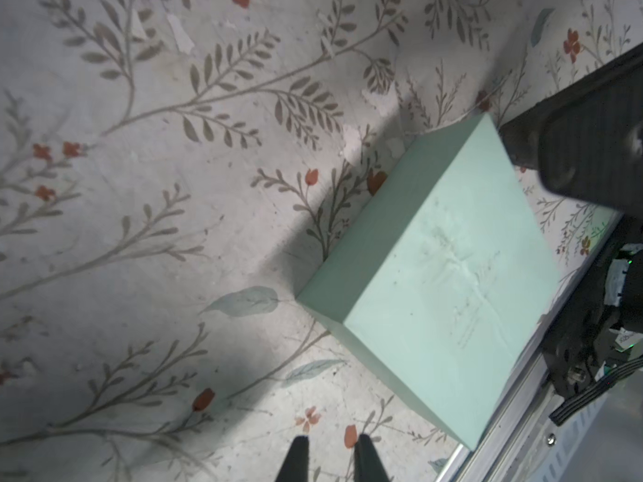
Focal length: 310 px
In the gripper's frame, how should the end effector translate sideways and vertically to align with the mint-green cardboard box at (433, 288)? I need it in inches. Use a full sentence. Aligning the claw with the mint-green cardboard box at (433, 288) in the gripper frame takes 1.4 inches right and 1.4 inches up.
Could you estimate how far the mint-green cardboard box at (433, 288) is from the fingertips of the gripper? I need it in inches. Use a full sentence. The gap between the jaw tips and the mint-green cardboard box at (433, 288) is about 2.4 inches.
